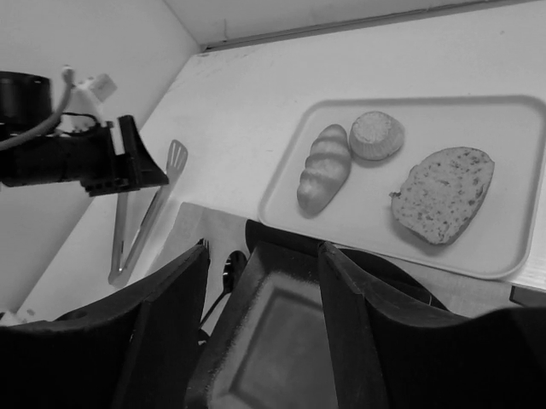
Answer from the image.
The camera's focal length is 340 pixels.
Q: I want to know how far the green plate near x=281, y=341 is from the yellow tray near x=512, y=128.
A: Roughly 33.5 centimetres
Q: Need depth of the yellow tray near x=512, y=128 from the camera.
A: Roughly 35.8 centimetres
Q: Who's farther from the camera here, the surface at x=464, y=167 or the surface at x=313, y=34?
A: The surface at x=313, y=34
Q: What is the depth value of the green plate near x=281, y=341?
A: Roughly 35.4 centimetres
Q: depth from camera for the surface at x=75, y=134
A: Roughly 41.6 centimetres
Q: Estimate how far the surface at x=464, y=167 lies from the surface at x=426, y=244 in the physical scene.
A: Roughly 8.7 centimetres
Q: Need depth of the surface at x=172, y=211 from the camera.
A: Roughly 56.6 centimetres
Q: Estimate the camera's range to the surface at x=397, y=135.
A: Roughly 39.5 centimetres
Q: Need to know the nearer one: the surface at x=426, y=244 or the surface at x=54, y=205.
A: The surface at x=426, y=244
